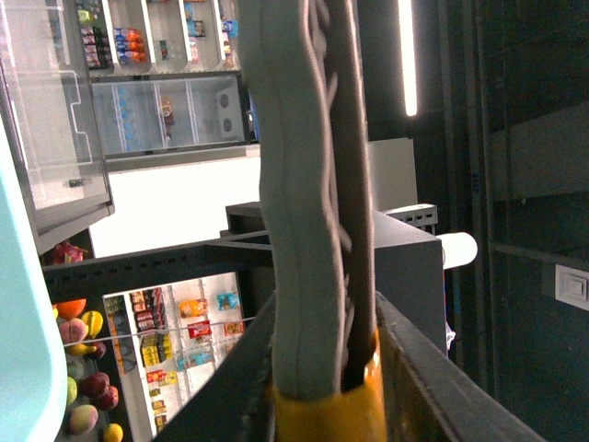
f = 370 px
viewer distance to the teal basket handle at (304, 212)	6.4 centimeters.
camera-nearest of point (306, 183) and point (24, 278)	Point (306, 183).
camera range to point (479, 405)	6.3 centimeters.
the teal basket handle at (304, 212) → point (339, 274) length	1.3 centimeters.
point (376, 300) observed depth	9.3 centimeters.
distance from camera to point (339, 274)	6.6 centimeters.
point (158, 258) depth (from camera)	65.5 centimeters.
